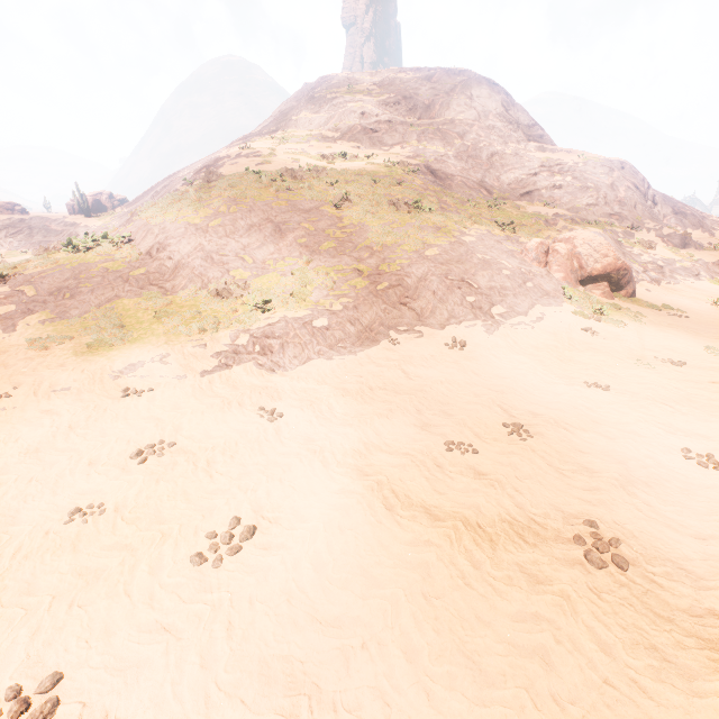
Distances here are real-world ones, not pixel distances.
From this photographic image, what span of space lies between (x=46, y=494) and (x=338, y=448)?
4.58 metres

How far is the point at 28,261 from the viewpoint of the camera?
506 inches

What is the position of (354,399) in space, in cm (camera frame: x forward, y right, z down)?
(854, -12, 95)

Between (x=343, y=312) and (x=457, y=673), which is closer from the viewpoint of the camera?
(x=457, y=673)

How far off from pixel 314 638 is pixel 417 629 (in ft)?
3.55

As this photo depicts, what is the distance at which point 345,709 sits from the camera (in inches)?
125

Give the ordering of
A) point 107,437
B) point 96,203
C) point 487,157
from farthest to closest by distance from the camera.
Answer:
point 96,203 → point 487,157 → point 107,437

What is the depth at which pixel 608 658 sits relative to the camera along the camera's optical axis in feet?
11.6

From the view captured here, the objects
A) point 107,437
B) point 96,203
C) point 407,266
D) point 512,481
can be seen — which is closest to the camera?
point 512,481

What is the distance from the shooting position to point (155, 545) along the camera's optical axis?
470 centimetres

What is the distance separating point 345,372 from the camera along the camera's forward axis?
9898 millimetres

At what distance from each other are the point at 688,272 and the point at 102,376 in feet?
105

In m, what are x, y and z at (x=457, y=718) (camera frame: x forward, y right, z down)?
(3.12, 0.85, 3.12)

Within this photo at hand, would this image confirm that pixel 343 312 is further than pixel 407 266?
No

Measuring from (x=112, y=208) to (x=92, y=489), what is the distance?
7327 cm

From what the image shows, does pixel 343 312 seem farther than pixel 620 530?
Yes

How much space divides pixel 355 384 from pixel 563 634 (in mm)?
6358

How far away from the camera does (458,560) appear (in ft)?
15.0

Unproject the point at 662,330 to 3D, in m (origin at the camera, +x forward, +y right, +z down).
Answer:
(13.88, 11.69, -1.11)

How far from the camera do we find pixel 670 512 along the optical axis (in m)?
5.32

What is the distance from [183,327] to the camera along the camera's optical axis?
33.2ft

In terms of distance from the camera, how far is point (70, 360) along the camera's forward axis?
8.63m

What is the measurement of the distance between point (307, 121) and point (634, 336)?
39566 millimetres
